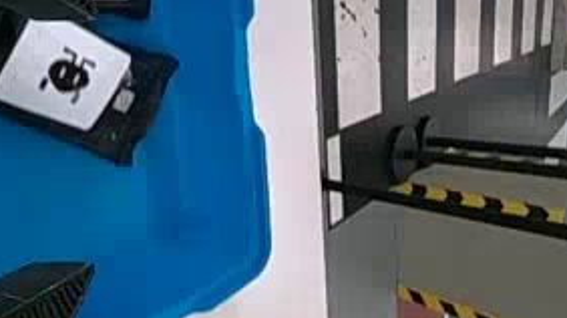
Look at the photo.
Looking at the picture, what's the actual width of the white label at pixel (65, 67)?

6.2 cm

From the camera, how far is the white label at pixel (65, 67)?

25.0 cm

